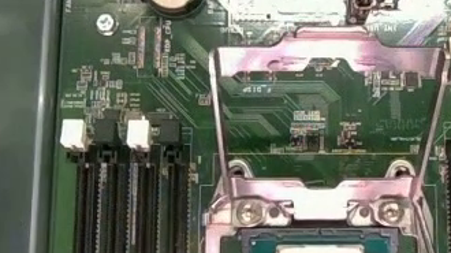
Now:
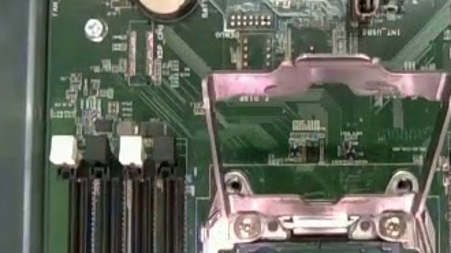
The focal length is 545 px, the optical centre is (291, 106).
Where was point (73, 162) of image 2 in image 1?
[82, 145]
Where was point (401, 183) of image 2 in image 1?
[399, 172]
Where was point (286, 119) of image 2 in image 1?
[287, 109]
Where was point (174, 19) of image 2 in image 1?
[181, 15]
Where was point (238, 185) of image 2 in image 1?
[241, 172]
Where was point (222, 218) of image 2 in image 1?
[224, 203]
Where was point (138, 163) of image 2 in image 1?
[145, 146]
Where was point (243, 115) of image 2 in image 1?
[246, 105]
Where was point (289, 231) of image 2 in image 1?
[289, 217]
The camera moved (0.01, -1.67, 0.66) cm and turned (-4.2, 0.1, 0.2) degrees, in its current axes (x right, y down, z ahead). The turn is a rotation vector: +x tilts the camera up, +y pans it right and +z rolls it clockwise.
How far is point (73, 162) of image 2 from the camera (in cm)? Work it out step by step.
In image 1: (82, 145)
Lens distortion: small
Without the rotation = (82, 145) rotated by (4.2, -0.1, -0.2) degrees = (82, 106)
Shift in y = 106 − 162 = -56 px
Pixels from centre = 106 − 106 = 0 px
Depth = (focal length × move down − pixels from centre × move ahead) / shift = (545 × (-1.67) − 0 × 0.66) / (-56) = (-910.15 − 0) / (-56) = -910.15 / (-56) = 16.3 cm
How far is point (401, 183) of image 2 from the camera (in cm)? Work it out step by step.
In image 1: (399, 172)
Lens distortion: small
Without the rotation = (399, 172) rotated by (4.2, -0.1, -0.2) degrees = (398, 131)
Shift in y = 131 − 183 = -52 px
Pixels from centre = 131 − 106 = 25 px
Depth = (focal length × move down − pixels from centre × move ahead) / shift = (545 × (-1.67) − 25 × 0.66) / (-52) = (-910.15 − 16.5) / (-52) = -926.65 / (-52) = 17.8 cm
